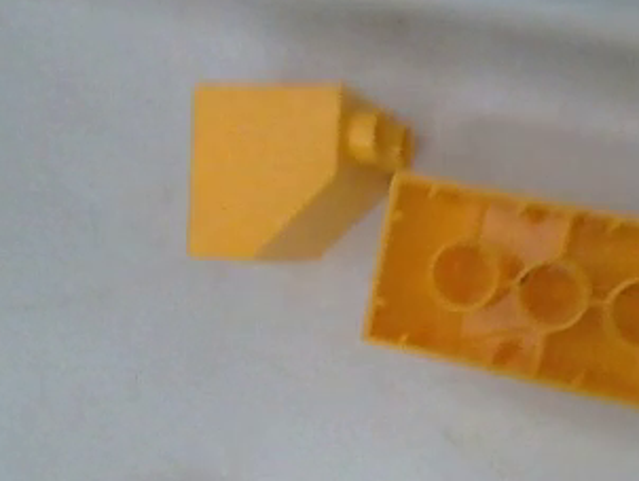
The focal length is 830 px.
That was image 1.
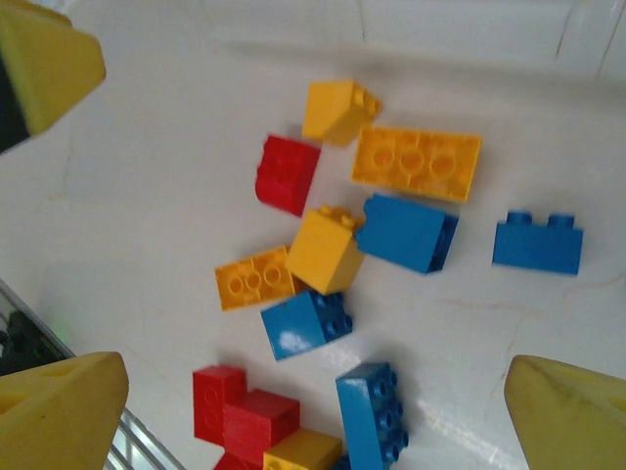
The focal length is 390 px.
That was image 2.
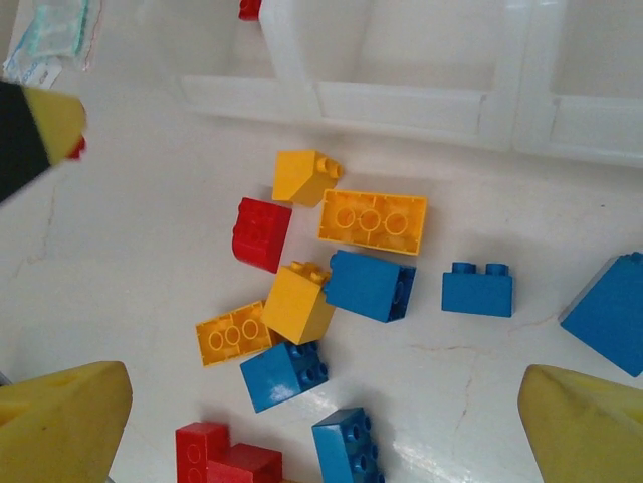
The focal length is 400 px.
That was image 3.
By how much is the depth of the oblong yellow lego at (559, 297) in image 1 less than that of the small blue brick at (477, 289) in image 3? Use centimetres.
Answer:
4.5cm
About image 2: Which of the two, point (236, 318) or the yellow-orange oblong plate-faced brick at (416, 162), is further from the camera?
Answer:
Point (236, 318)
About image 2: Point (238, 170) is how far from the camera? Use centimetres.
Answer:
Approximately 29.0cm
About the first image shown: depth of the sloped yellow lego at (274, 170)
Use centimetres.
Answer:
Approximately 15.0cm
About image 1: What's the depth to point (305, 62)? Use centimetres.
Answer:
Approximately 18.2cm
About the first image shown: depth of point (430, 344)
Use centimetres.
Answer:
Approximately 15.0cm
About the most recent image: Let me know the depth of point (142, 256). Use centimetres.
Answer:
Approximately 35.8cm
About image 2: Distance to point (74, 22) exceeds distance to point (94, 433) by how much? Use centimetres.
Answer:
Approximately 34.4cm
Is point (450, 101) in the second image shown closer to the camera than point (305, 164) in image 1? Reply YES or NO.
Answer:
NO
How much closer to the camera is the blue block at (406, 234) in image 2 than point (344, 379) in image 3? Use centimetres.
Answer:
6.2cm
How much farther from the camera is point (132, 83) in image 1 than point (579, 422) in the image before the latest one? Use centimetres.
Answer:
12.9cm
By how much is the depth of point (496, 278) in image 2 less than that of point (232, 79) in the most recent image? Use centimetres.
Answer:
6.3cm
